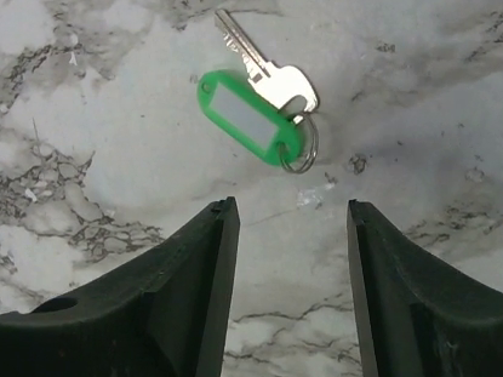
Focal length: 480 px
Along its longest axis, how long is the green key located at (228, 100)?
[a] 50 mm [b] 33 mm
a
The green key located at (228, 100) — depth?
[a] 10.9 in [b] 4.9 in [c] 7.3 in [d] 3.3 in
c
